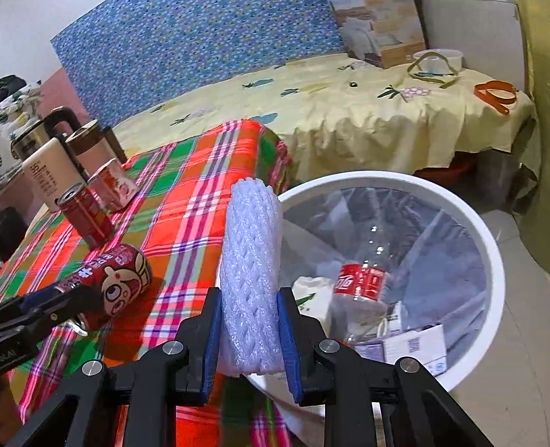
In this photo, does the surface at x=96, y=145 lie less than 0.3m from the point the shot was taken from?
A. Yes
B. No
B

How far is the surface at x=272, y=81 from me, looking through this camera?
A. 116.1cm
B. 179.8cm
A

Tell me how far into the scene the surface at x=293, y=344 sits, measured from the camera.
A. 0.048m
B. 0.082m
B

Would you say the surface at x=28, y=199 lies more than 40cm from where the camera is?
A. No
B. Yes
B

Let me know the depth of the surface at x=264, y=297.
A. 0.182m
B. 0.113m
B

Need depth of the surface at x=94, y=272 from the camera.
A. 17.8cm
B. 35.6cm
A

